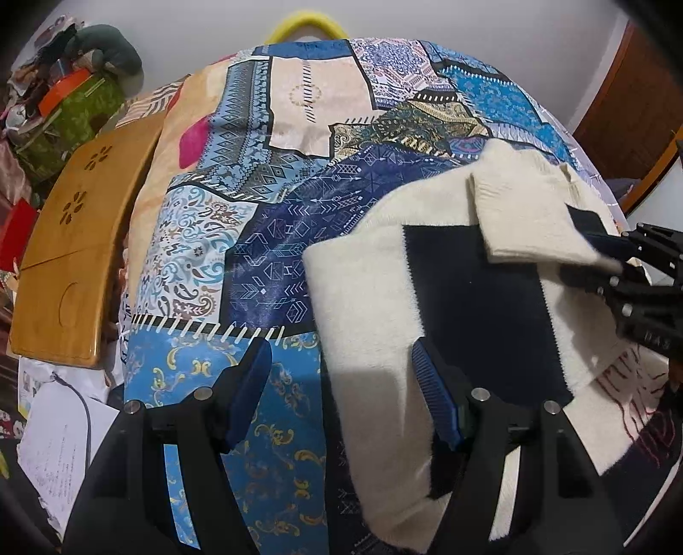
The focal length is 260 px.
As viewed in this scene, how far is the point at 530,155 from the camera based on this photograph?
0.207 meters

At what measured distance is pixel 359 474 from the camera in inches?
3.84

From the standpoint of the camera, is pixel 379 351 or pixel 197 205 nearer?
pixel 379 351

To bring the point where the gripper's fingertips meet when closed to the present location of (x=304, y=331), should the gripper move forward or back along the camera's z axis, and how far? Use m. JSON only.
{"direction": "forward", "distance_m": 0.038}

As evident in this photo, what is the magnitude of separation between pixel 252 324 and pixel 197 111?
37.8 centimetres

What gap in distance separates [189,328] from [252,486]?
11.8 centimetres

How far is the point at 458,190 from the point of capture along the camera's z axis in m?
0.177

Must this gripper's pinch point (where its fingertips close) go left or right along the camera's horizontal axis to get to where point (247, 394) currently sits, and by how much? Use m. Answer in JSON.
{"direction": "left", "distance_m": 0.033}

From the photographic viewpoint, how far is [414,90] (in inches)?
14.26

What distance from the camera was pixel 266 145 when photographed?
0.989 feet

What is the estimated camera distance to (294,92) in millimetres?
360

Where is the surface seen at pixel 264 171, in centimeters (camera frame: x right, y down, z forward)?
(-9.3, -12.2, 28.4)

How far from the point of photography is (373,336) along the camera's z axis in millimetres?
129

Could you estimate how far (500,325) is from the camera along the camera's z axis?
0.430ft

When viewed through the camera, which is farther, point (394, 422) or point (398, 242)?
point (398, 242)

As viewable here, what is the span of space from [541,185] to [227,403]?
0.288m

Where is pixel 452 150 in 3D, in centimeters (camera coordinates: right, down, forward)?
(12.7, -14.4, 26.2)

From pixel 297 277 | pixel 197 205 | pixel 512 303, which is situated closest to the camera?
pixel 512 303

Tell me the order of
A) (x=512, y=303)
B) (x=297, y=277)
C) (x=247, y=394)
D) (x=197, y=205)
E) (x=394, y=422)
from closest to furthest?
1. (x=247, y=394)
2. (x=394, y=422)
3. (x=512, y=303)
4. (x=297, y=277)
5. (x=197, y=205)

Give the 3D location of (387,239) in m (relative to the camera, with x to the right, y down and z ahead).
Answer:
(0.027, -0.021, 0.154)

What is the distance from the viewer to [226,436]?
6.1 cm

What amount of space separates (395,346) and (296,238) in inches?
4.76

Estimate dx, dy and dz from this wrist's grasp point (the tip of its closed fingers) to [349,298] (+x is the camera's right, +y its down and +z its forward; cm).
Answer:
(0.4, -2.2, 0.9)

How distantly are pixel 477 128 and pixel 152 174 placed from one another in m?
0.464

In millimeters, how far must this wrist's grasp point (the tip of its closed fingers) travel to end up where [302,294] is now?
63

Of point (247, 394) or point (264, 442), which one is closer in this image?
point (247, 394)

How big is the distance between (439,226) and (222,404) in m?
0.152
